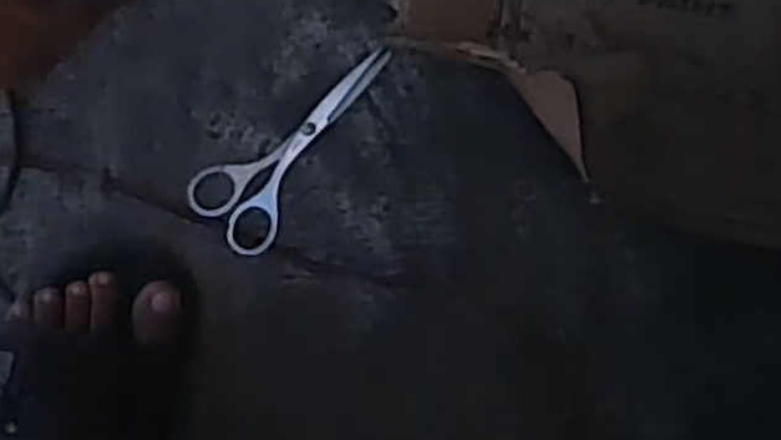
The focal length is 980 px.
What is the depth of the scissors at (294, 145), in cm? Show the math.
Edge pixels: (211, 218), (385, 45)
True span across the view ~ 15.4 cm
Span in the image = sqrt((385 - 211)**2 + (218 - 45)**2) = 245 px
Depth = focal length * true span / span in the image = 980 * 15.4 / 245 = 61.6 cm
